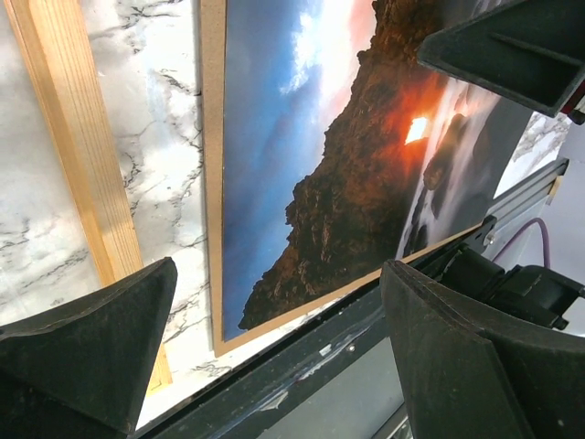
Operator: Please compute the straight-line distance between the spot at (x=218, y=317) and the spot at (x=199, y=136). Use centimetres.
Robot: 13.7
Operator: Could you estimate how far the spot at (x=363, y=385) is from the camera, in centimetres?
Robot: 54.2
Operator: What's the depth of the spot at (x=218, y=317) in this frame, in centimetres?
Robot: 26.3
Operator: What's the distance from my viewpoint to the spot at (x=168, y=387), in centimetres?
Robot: 27.3
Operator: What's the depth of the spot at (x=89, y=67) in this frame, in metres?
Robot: 0.135
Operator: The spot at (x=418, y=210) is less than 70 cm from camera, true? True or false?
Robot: true
